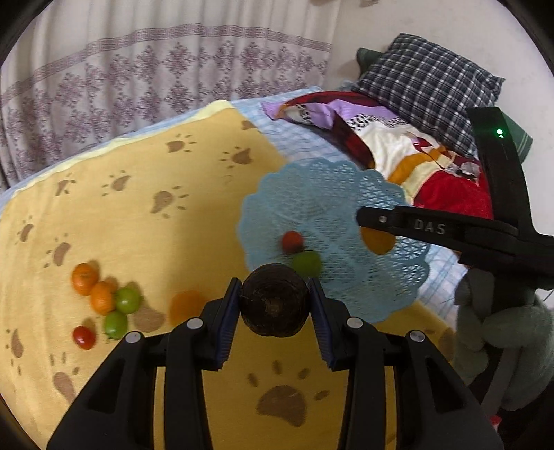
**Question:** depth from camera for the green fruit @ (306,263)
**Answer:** 8.4 in

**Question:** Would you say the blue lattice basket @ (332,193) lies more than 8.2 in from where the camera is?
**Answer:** Yes

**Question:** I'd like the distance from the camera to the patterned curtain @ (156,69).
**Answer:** 19.9 in

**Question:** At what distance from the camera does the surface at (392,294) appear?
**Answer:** 7.4 in

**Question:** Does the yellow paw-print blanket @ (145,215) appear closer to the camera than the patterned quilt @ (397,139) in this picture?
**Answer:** Yes

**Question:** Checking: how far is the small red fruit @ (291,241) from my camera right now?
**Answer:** 9.3 in

